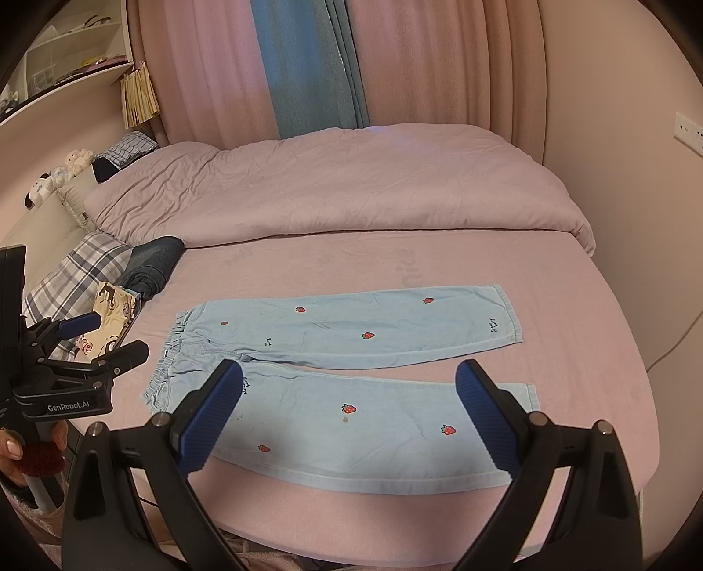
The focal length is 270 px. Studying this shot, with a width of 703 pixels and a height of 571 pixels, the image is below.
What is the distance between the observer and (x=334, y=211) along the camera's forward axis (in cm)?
65.6

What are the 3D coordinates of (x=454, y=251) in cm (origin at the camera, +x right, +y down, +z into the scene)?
(23.0, -8.9, 57.6)

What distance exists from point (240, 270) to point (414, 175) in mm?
531

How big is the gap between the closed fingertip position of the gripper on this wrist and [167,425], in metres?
0.09

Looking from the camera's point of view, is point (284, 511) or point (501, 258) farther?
point (501, 258)

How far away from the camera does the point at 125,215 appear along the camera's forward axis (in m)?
0.81

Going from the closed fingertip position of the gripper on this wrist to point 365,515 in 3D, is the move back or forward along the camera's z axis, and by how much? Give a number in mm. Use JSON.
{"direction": "forward", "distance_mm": 130}

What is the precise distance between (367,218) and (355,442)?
19.62 inches

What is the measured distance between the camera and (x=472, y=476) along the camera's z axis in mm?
268

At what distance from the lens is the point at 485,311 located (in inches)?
17.75

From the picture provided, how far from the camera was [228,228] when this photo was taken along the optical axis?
2.357ft

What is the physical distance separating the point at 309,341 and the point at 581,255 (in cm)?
67.0

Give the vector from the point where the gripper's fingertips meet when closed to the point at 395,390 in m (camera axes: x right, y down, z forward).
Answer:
(0.064, 0.113, 0.255)

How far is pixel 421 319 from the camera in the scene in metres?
0.47

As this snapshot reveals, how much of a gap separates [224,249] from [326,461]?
644mm

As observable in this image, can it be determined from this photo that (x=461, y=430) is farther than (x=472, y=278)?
No

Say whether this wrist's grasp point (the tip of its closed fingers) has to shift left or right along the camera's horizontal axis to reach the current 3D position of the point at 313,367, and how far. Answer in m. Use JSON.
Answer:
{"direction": "left", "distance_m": 0.064}

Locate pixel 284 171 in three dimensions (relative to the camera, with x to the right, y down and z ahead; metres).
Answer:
(-0.244, -0.430, 0.895)

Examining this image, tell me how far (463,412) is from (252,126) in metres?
1.59

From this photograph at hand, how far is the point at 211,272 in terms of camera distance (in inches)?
26.24

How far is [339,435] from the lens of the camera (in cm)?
34.6

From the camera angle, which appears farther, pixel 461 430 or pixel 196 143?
pixel 196 143

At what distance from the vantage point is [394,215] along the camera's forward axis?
63.2 centimetres

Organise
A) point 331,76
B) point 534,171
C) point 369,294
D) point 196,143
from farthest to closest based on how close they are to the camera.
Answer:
point 196,143 → point 331,76 → point 534,171 → point 369,294

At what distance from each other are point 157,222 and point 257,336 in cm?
77.4

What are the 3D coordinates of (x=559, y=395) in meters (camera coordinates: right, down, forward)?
(0.327, 0.164, 0.310)

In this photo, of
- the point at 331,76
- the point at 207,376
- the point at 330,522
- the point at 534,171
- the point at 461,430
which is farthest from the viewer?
the point at 331,76
